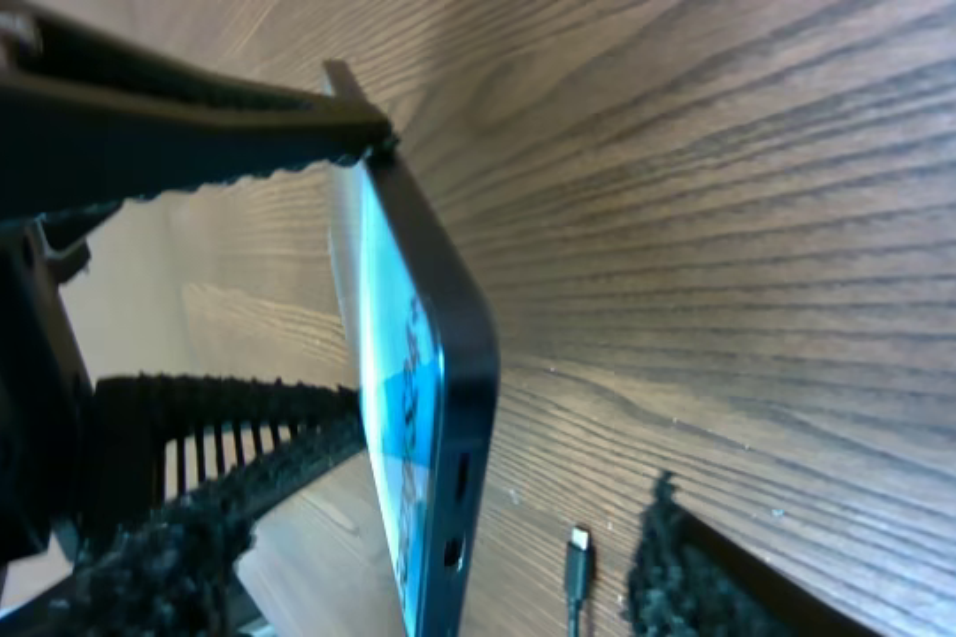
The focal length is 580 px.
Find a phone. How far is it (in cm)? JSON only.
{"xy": [411, 299], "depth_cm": 7.3}
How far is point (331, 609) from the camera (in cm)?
51.1
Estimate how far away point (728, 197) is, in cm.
16.5
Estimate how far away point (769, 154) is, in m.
0.155
